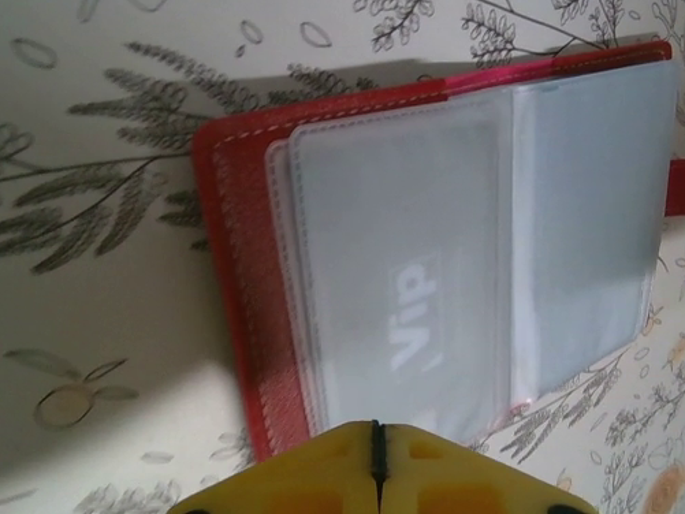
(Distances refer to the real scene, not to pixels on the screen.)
The distance from the spot at pixel <637, 220> to the spot at pixel <317, 183> is 120 mm.
The distance from the spot at pixel <205, 473> to the spot at pixel <650, 62> is 170 mm.
The distance from the spot at pixel <211, 223> to the spot at pixel <554, 134> is 91 mm.
Between the spot at pixel <187, 238> and the spot at pixel <637, 220>, the one closer to the camera is the spot at pixel <187, 238>.
